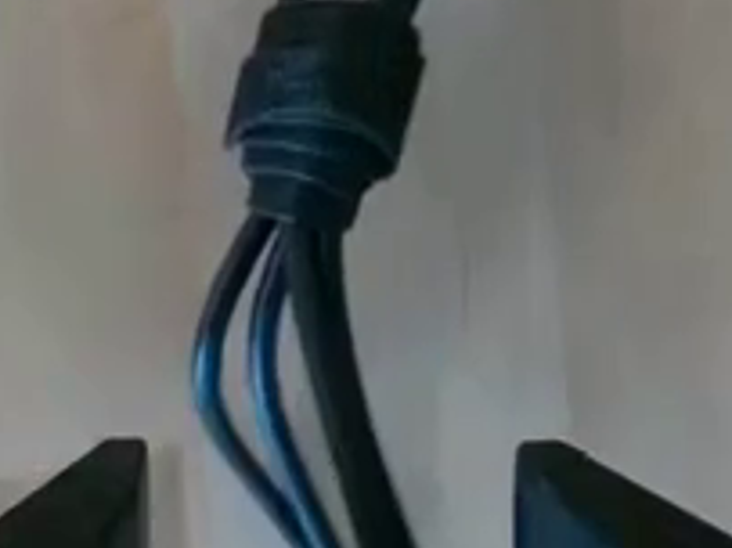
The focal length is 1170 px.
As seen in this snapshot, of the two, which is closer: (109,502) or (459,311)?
(109,502)

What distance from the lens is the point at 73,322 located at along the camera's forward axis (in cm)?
13.1

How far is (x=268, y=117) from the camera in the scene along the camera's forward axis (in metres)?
0.112

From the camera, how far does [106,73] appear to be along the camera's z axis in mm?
126

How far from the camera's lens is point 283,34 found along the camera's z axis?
11.4cm

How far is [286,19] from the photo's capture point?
0.114 m

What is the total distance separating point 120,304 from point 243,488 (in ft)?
0.092

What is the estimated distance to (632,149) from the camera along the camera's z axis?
0.146 metres

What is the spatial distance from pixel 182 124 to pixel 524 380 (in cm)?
5.4

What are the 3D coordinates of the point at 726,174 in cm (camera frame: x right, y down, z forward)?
(4.4, -1.2, 15.1)

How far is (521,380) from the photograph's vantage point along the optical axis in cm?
14.9

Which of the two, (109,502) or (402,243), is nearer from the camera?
(109,502)

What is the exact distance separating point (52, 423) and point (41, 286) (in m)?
0.017

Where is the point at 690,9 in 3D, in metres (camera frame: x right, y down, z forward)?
(0.038, -0.031, 0.145)

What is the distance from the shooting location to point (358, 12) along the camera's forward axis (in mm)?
113
